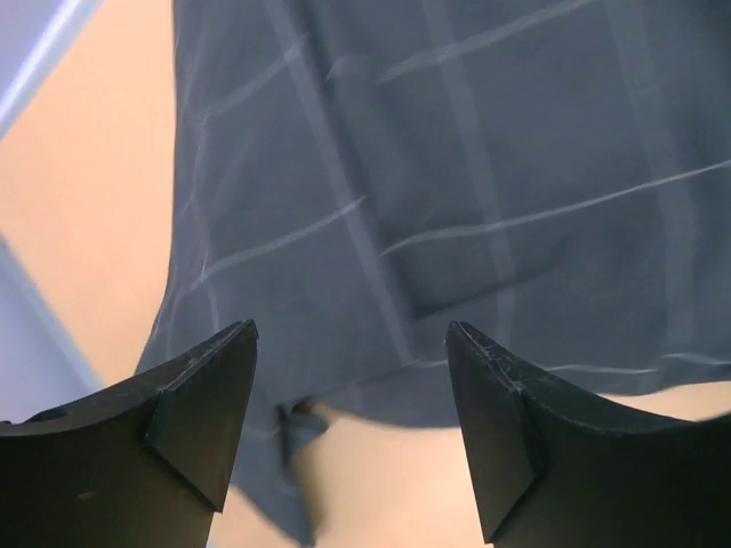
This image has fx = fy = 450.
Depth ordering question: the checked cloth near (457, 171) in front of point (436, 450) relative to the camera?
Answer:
Yes
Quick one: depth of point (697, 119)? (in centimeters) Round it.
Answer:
Approximately 24 cm
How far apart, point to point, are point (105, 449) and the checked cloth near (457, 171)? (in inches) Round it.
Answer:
Approximately 10 in
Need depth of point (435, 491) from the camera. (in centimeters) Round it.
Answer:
Approximately 35 cm
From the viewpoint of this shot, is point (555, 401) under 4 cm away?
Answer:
No
